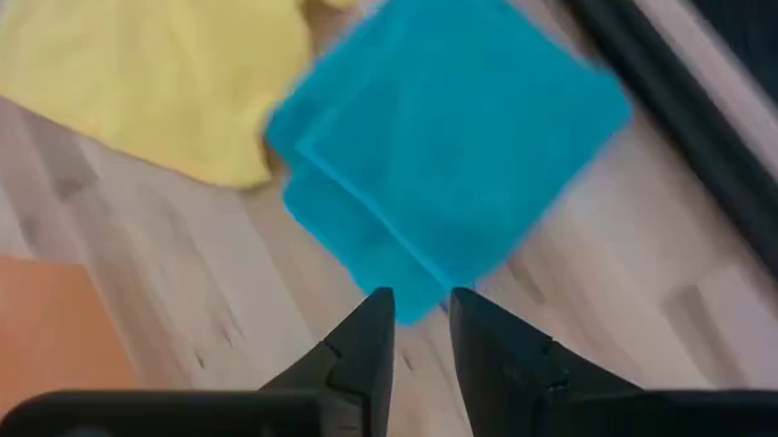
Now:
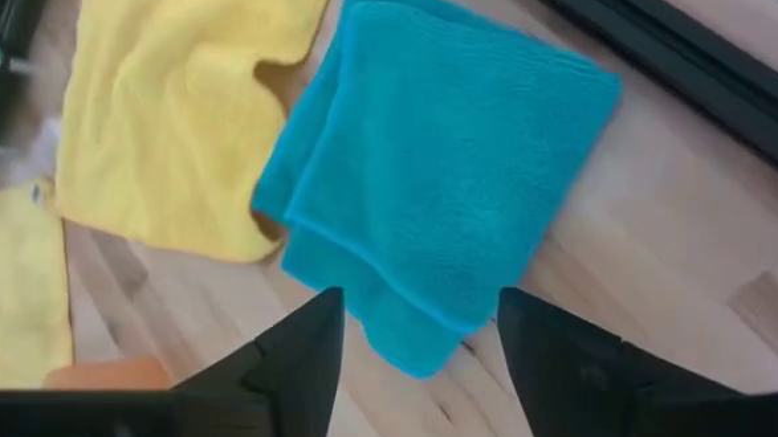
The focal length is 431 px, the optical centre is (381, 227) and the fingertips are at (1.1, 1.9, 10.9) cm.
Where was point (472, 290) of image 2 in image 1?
[470, 256]
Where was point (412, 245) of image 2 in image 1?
[425, 208]
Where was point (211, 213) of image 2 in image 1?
[203, 130]
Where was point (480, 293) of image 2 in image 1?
[477, 259]
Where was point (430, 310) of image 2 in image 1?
[429, 267]
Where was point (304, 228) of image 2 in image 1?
[314, 168]
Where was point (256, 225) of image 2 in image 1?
[259, 153]
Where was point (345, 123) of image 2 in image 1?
[378, 82]
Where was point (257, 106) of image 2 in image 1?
[285, 36]
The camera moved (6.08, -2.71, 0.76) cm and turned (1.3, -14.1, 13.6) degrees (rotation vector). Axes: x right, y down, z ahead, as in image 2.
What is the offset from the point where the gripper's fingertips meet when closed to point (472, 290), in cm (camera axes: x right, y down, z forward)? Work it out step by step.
Match in image 1: (470, 256)
Lens distortion: small
With the camera's turn undone = (470, 256) rotated by (-1.3, 14.1, -13.6) degrees = (594, 232)
Parallax in x = 594 - 472 = 122 px
Pixels from centre = 594 - 381 = 213 px
Depth = (focal length · move right - pixels from centre · move ahead) / parallax = (431 · 6.08 - 213 · 0.76) / 122 = (2620.48 - 161.88) / 122 = 2458.6 / 122 = 20.2 cm
Right of the camera = (x - centre x) · depth / focal length = (472 - 381) · 20.2 / 431 = 4.3 cm
Down from the camera = (y - centre y) · depth / focal length = (290 - 227) · 20.2 / 431 = 3.0 cm
From the fingertips = (right, down, depth) - fingertips = (4.3, 3.0, 20.2) - (1.1, 1.9, 10.9) = (3.2, 1.1, 9.3) cm
Is that point where the fingertips would close? no
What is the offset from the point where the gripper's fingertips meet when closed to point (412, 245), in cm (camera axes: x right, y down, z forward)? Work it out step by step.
Match in image 1: (425, 208)
Lens distortion: small
With the camera's turn undone = (425, 208) rotated by (-1.3, 14.1, -13.6) degrees = (531, 194)
Parallax in x = 531 - 412 = 119 px
Pixels from centre = 531 - 381 = 150 px
Depth = (focal length · move right - pixels from centre · move ahead) / parallax = (431 · 6.08 - 150 · 0.76) / 119 = (2620.48 - 114) / 119 = 2506.48 / 119 = 21.1 cm
Right of the camera = (x - centre x) · depth / focal length = (412 - 381) · 21.1 / 431 = 1.5 cm
Down from the camera = (y - centre y) · depth / focal length = (245 - 227) · 21.1 / 431 = 0.9 cm
From the fingertips = (right, down, depth) - fingertips = (1.5, 0.9, 21.1) - (1.1, 1.9, 10.9) = (0.4, -1.0, 10.2) cm
Is that point where the fingertips would close? no
